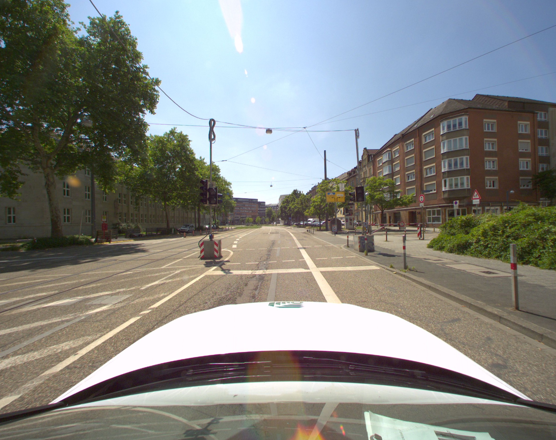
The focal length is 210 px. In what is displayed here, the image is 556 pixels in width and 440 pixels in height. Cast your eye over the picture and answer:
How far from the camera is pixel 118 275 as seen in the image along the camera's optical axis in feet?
21.9

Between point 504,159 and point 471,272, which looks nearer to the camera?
point 471,272

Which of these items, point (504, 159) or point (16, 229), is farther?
point (504, 159)

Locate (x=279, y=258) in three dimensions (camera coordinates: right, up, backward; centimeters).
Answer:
(8, -163, -902)

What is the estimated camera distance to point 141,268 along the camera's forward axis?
780cm

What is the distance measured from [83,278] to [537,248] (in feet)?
44.2

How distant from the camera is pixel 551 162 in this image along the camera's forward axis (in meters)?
32.4

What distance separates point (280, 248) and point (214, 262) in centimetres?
462

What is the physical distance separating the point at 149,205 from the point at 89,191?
16628 mm

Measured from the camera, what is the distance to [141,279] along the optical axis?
6126 millimetres

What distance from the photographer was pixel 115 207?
37.7m

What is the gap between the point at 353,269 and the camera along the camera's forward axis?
6726 mm

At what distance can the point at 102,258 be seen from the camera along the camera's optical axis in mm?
10625

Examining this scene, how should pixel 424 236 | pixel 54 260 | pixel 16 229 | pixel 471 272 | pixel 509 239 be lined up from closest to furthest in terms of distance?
1. pixel 471 272
2. pixel 509 239
3. pixel 54 260
4. pixel 424 236
5. pixel 16 229

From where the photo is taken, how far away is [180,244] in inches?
665

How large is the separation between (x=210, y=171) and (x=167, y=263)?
4.23m

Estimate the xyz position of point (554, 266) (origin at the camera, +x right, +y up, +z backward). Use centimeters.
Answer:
(721, -121, -540)

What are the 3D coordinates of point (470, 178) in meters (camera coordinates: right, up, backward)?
(26.21, 5.54, -28.45)

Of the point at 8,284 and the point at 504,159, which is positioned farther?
the point at 504,159

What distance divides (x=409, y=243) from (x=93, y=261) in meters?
16.3

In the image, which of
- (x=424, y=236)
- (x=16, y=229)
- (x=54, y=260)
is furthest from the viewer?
(x=16, y=229)

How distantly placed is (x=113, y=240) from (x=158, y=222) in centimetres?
3097

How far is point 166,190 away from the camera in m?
36.3
